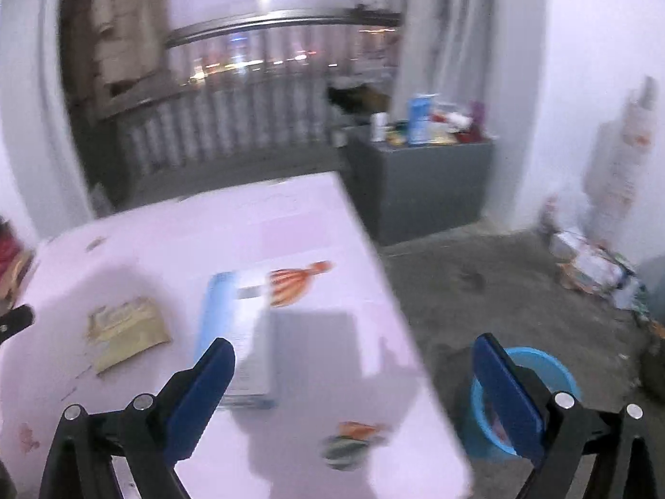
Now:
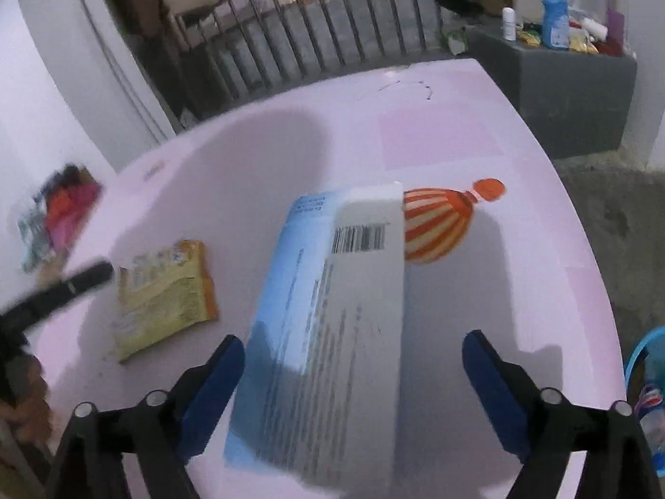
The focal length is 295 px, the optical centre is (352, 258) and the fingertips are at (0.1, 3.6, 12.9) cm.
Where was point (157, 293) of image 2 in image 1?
[126, 328]
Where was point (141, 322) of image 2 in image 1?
[114, 346]
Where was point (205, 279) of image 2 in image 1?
[160, 319]
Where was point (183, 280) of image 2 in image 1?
[145, 320]
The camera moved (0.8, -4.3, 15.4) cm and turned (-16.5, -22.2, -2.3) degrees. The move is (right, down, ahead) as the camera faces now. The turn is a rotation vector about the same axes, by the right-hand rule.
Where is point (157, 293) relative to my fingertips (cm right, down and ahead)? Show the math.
Match in image 1: (126, 328)
Lens distortion: too large to triangulate
Depth by eye ≈ 18.7 cm
Right of the camera ≈ -14.8 cm
Down from the camera ≈ 2.6 cm
From the fingertips = (right, down, depth) − fingertips = (-14.8, 2.6, 18.7) − (0.1, 3.6, 12.9) = (-14.9, -1.0, 5.8) cm
Between the fingers? no
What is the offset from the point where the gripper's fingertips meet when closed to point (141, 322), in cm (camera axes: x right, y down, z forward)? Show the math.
Match in image 1: (114, 346)
Lens distortion: too large to triangulate
Depth by eye ≈ 17.8 cm
Right of the camera ≈ -16.0 cm
Down from the camera ≈ 4.8 cm
From the fingertips = (right, down, depth) − fingertips = (-16.0, 4.8, 17.8) − (0.1, 3.6, 12.9) = (-16.1, 1.2, 4.9) cm
Between the fingers? no
